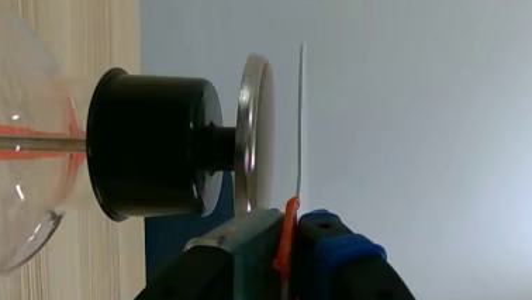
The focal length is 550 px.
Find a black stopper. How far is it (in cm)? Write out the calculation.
Position in the image: (159, 150)
Edge pixels: (86, 145), (234, 145)
Size in pixels = 234 − 86 = 148 px
Physical size ≈ 3.6 cm
Depth = focal length × physical size ÷ size in pixels = 550 × 3.6 ÷ 148 = 13.4 cm
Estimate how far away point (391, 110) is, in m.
1.448
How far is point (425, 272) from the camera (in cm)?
233.0
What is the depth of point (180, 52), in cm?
126.7
